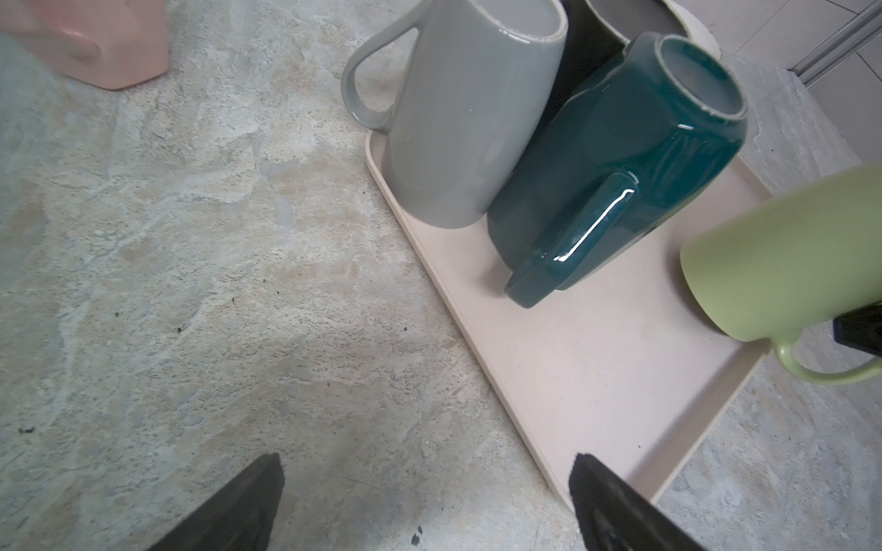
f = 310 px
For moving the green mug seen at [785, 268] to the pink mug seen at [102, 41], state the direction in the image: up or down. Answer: up
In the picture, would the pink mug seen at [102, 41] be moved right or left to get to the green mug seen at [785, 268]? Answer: right
